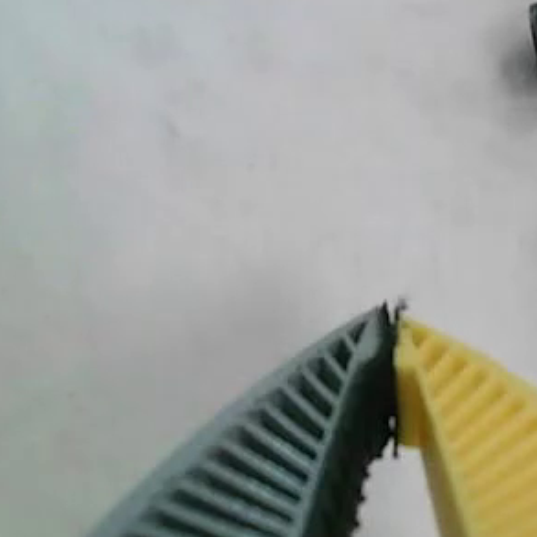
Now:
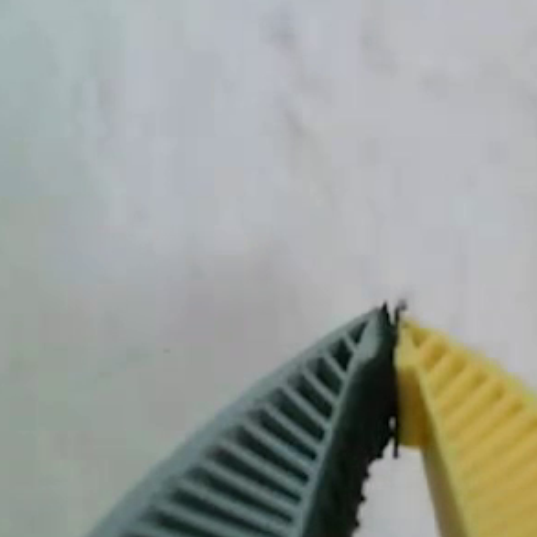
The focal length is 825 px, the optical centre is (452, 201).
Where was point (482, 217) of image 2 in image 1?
[377, 203]
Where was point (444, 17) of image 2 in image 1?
out of view
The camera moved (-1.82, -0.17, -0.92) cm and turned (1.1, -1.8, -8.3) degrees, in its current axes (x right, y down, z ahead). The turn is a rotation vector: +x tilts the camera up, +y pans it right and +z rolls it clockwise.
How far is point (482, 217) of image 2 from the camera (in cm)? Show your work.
Match in image 1: (377, 203)
Lens distortion: small
Without the rotation = (377, 203) rotated by (-1.1, 1.8, 8.3) degrees = (402, 210)
Disparity in x = 402 - 482 = -80 px
Pixels from centre = 402 - 452 = -50 px
Depth = (focal length · move right - pixels from centre · move ahead) / disparity = (825 · (-1.82) - (-50) · (-0.92)) / (-80) = (-1501.5 - 46) / (-80) = -1547.5 / (-80) = 19.3 cm
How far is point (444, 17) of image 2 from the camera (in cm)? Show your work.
Match in image 1: out of view, so can't triangulate
Depth ≈ 20.8 cm
